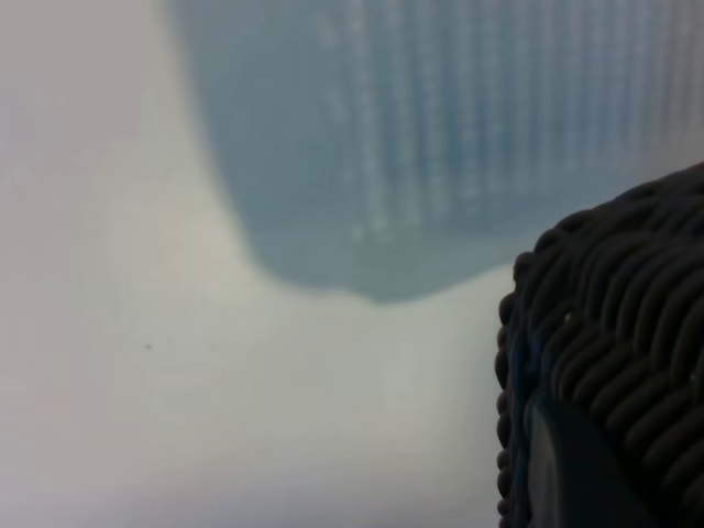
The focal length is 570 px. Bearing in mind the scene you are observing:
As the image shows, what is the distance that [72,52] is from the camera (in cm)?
19.3

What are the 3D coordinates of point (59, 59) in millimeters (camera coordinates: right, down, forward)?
(-100, -64, 192)

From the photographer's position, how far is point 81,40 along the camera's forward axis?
0.192 metres

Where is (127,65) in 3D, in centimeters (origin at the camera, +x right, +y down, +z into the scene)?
(-8.1, -6.4, 20.0)

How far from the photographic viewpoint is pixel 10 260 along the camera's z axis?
22.0 centimetres

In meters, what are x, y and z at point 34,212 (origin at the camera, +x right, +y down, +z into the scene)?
(-0.121, -0.014, 0.214)

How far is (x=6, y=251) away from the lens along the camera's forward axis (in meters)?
0.218

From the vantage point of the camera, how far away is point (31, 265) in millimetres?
223

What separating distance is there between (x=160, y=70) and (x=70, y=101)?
0.105ft

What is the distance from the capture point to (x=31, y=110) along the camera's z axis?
0.197 meters

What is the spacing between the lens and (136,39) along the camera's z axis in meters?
0.197

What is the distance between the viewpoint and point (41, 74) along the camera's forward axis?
192 millimetres

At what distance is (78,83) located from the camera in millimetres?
197
